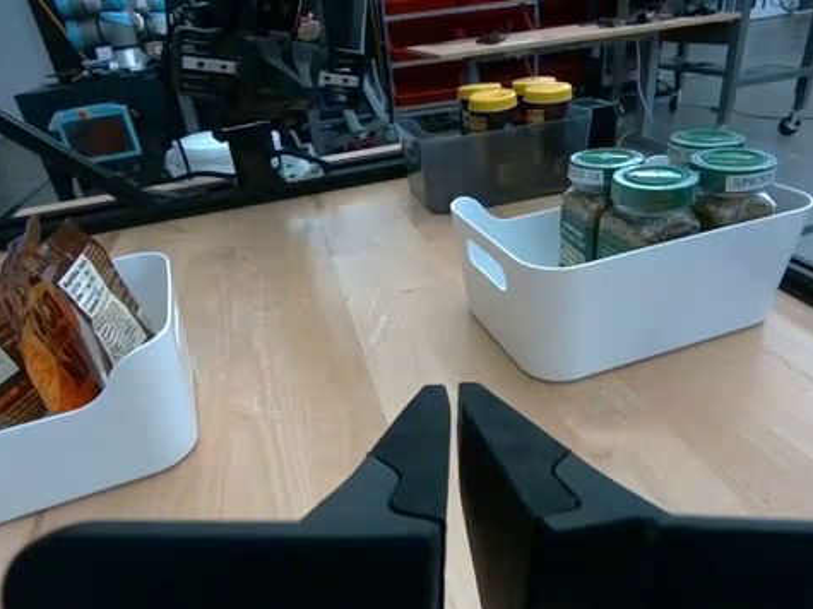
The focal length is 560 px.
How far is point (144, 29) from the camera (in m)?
2.346
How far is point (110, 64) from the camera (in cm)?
246.2
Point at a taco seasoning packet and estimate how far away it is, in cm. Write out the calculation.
Location: (60, 366)
Opposite edges: (16, 328), (70, 306)
Apparent size = sqrt((70 - 16)^2 + (328 - 306)^2) = 58 px
Physical size ≈ 2.9 cm
Depth = focal length * physical size / apparent size = 560 * 2.9 / 58 = 28.0 cm
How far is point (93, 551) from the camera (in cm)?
3.5
